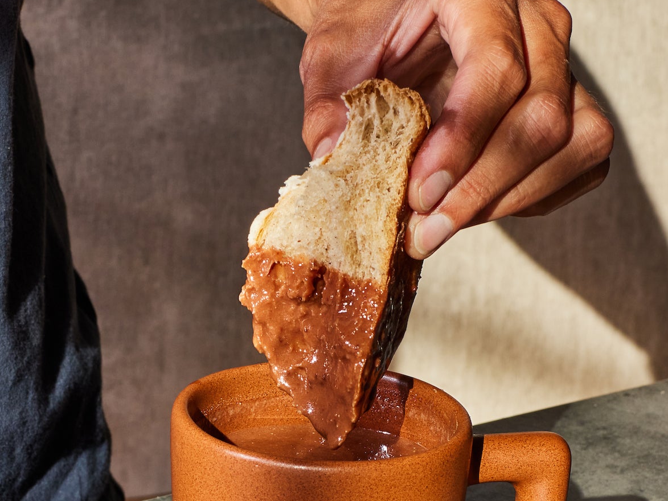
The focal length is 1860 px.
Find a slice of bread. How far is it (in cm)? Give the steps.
Position in the image: (340, 260)
Endpoints: (312, 424), (381, 79)
Span in pixels = sqrt((381 - 312)^2 + (424 - 79)^2) = 352 px
True span ≈ 10.9 cm
Distance = focal length * true span / span in pixels = 1860 * 10.9 / 352 = 57.6 cm
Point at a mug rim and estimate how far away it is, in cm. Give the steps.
Position in the image: (319, 463)
Endpoints: (171, 415), (470, 435)
Span in pixels = sqrt((470 - 171)^2 + (435 - 415)^2) = 300 px
True span ≈ 8.6 cm
Distance = focal length * true span / span in pixels = 1860 * 8.6 / 300 = 53.3 cm
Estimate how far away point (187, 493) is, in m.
0.534
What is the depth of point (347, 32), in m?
0.697
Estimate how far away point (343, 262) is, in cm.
57.5
